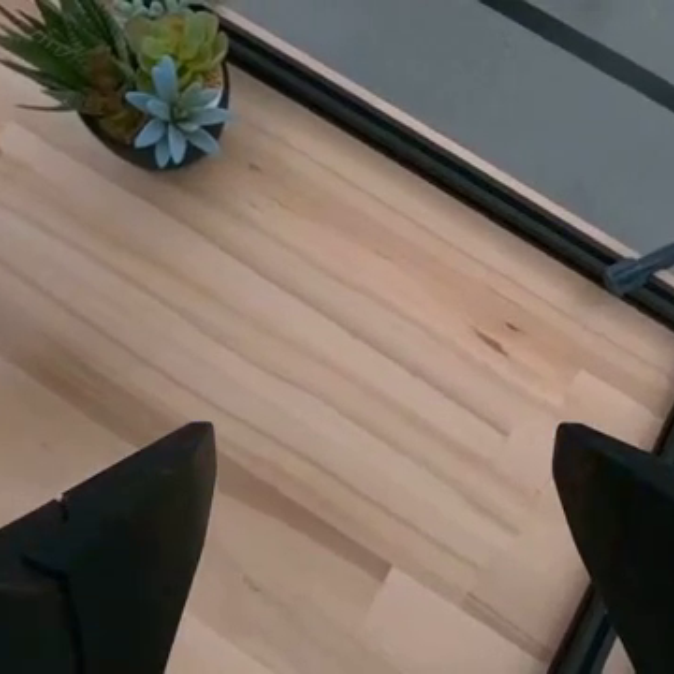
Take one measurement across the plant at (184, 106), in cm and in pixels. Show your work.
Physical size ~ 4.6 cm
Edges: (154, 145), (202, 84)
Apparent size = sqrt((202 - 154)**2 + (145 - 84)**2) = 78 px
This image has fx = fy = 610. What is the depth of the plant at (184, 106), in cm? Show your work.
Distance from the camera = focal length * physical size / apparent size = 610 * 4.6 / 78 = 36.0 cm
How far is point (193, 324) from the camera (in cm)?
42.2
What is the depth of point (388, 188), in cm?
45.9
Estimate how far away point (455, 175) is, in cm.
45.1
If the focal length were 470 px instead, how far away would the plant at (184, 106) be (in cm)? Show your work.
Distance from the camera = focal length * physical size / apparent size = 470 * 4.6 / 78 = 27.7 cm
